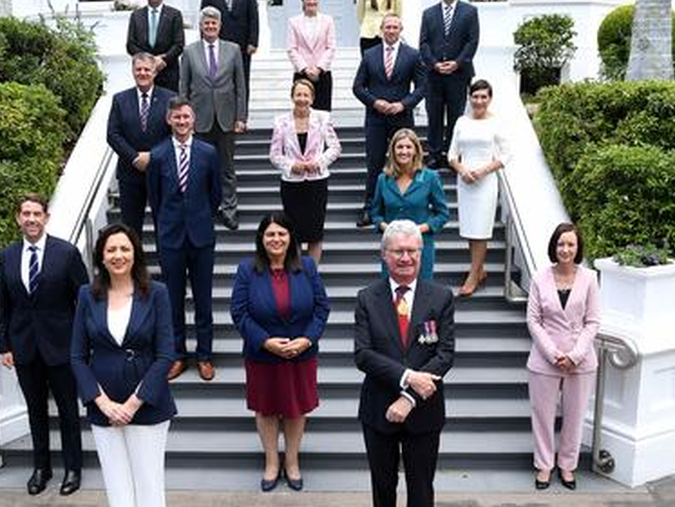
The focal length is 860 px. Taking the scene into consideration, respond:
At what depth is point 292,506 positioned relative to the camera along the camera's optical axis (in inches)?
221

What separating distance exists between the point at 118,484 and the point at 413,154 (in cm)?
327

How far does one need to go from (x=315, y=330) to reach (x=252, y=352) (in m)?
0.44

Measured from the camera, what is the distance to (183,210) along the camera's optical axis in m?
6.36

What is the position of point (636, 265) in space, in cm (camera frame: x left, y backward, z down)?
(-202, -602, 8)

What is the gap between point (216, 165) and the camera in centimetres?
645

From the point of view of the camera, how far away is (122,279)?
4.50 m

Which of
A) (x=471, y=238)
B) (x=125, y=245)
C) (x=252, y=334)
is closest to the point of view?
(x=125, y=245)

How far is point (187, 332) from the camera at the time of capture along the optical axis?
7248 mm

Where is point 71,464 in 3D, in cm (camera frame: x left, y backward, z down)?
(181, -579, 143)

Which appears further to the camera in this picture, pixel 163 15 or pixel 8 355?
pixel 163 15

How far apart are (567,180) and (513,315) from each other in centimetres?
141

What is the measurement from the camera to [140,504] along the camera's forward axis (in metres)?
4.52

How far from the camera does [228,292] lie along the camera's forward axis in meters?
7.56

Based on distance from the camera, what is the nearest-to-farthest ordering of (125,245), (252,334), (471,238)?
(125,245), (252,334), (471,238)

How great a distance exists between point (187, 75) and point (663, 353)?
4.66m

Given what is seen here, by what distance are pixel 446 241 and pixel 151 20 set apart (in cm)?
371

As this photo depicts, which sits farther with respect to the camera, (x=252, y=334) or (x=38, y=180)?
(x=38, y=180)

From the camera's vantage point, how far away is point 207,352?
6.65 meters

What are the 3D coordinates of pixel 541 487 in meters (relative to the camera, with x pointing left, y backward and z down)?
(-1.36, -5.90, 1.56)

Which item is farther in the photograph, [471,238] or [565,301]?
[471,238]

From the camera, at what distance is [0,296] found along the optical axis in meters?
5.40

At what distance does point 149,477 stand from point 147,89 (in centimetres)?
367
